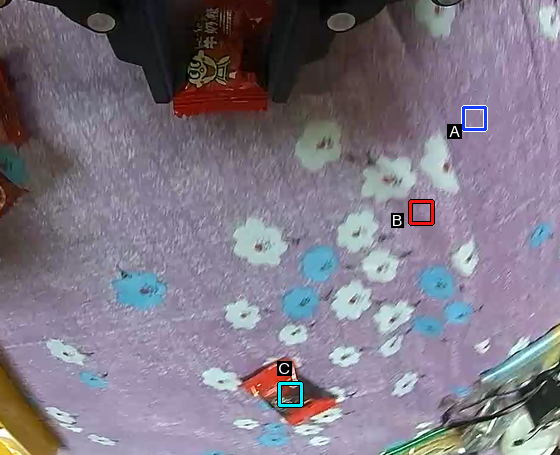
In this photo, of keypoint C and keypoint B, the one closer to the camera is keypoint B.
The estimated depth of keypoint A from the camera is 142 mm.
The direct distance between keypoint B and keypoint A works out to 49 mm.
